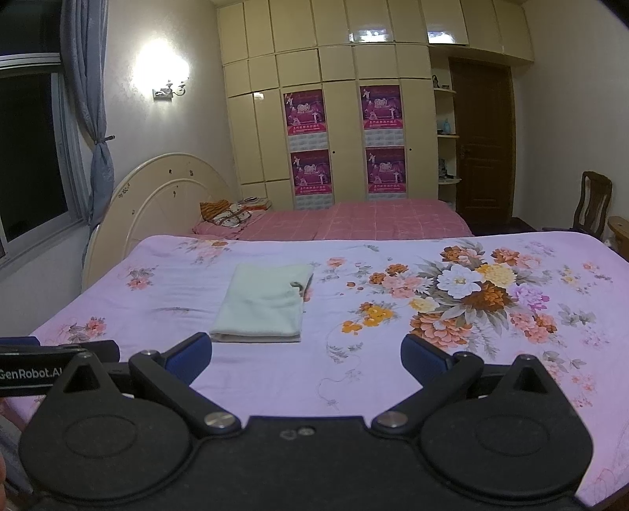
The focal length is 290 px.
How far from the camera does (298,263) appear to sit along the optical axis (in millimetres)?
835

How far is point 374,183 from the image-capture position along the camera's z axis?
9.261ft

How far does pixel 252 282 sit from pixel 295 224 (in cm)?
147.9

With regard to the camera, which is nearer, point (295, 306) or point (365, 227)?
point (295, 306)

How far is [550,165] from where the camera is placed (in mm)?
2184

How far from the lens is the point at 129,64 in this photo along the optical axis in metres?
1.27

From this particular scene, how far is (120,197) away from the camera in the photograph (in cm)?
137.2

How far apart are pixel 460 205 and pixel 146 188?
3.24 metres

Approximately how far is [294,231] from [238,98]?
1727 mm

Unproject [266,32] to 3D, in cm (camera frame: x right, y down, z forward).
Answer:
(-44.3, -239.3, 225.8)

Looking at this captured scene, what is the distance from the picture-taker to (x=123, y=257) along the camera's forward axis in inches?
55.24

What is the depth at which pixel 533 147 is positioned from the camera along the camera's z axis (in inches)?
96.20

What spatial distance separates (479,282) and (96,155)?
1722mm

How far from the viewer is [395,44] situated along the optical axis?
215.3cm

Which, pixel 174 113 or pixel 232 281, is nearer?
pixel 232 281

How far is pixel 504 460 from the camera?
0.04 meters

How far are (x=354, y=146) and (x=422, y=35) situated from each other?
1.43m

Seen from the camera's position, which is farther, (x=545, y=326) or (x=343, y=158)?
(x=343, y=158)

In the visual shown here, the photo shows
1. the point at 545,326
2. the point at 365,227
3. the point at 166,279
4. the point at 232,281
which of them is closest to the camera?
the point at 545,326

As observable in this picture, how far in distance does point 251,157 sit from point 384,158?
4.476 feet

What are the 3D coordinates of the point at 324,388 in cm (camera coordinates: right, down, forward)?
(2.3, 18.6, 42.5)

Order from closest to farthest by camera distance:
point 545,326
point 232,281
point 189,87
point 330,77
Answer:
point 545,326 → point 232,281 → point 189,87 → point 330,77

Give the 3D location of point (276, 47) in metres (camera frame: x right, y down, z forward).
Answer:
(-0.331, -2.210, 2.330)
